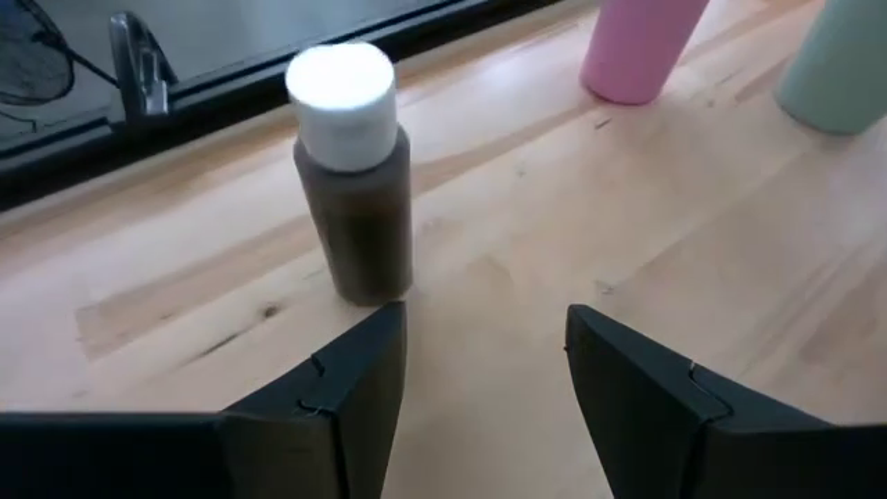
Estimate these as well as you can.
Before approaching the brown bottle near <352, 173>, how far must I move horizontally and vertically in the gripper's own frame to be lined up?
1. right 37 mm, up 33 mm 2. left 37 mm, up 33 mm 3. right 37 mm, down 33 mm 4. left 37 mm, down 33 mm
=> 2
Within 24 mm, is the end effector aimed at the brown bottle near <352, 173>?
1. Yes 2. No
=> 2
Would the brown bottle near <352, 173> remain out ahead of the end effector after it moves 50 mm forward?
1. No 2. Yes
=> 1
